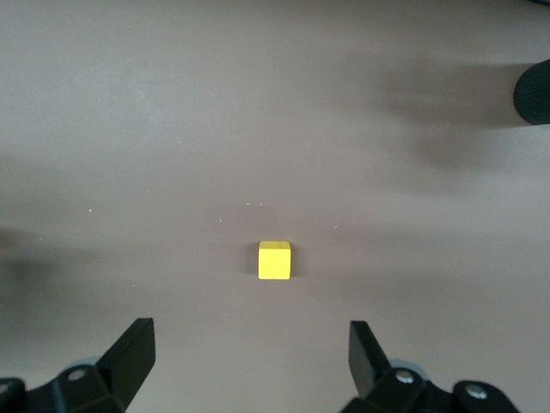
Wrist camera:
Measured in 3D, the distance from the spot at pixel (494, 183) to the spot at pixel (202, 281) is 20 in.
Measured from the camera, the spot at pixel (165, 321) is 23 in away.
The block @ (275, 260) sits 20 in from the camera.
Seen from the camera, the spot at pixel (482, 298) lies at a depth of 23 in.
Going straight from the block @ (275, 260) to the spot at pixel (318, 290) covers 5 in.
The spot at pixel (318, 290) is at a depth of 23 in.
